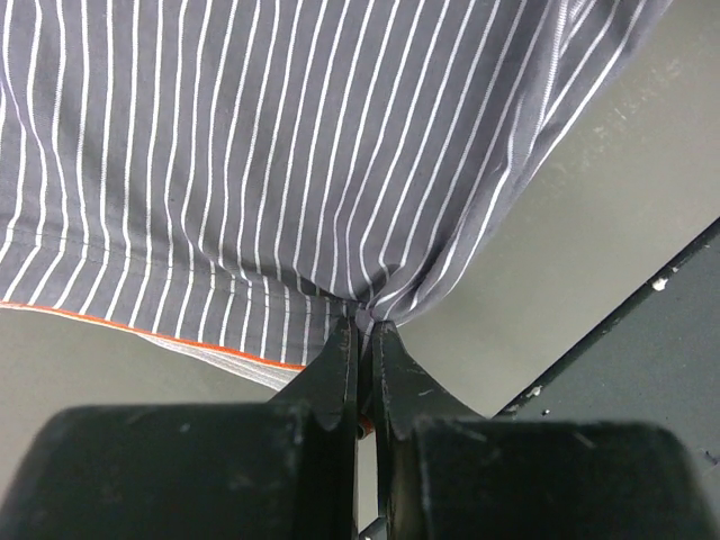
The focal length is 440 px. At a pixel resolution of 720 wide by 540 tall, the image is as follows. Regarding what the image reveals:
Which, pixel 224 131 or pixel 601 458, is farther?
pixel 224 131

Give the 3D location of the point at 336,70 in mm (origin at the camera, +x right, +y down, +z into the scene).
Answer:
(-9, -60, 130)

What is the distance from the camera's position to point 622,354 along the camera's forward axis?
147 mm

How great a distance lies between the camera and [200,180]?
0.143 metres

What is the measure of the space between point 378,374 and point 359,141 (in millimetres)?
74

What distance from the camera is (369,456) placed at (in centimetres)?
10.7

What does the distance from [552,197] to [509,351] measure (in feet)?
0.178

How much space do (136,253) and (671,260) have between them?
0.177 meters

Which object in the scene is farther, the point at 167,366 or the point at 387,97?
the point at 167,366

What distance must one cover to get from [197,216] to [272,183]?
2.8cm

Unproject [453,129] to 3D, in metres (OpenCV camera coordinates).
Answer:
(0.027, -0.042, 0.132)

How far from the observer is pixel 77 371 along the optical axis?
6.80 inches

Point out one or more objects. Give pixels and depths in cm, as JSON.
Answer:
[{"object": "underwear", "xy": [281, 146], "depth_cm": 13.9}, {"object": "orange-trimmed hem", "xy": [169, 338], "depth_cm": 15.3}]

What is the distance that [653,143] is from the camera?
129 mm

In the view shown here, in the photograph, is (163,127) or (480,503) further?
(163,127)

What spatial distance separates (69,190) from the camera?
5.71 inches

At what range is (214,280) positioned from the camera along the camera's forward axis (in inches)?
6.08

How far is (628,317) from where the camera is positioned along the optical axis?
14.4cm
